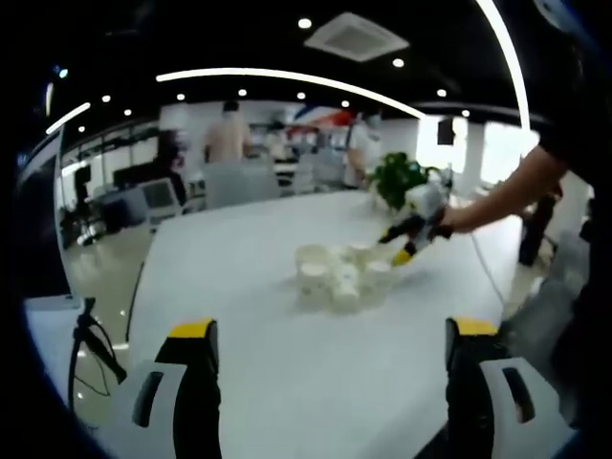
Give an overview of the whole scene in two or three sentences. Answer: The scene is an open office with a dark ceiling, curved strip lights and small round spotlights. A large white table fills the foreground, with pale cup-like objects grouped near its middle and two gripper fingers with yellow tips at the bottom of the view. People and chairs are blurred in the background.
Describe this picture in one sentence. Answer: A fisheye view shows a white table in an office with a cluster of pale cup-like objects on it, while a person's arm reaches in from the right holding a gripper-like device.
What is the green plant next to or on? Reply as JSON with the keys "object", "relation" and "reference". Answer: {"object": "green plant", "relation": "on", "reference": "white table"}
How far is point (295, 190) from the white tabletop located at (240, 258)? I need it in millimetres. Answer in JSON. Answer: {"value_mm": 2107}
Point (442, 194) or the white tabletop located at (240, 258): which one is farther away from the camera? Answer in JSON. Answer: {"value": "white tabletop located at (240, 258)"}
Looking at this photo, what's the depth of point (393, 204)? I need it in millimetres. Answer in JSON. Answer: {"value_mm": 870}
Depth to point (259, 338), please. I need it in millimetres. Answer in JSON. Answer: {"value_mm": 311}
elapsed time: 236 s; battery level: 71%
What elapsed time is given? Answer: The elapsed time given is 236 s.
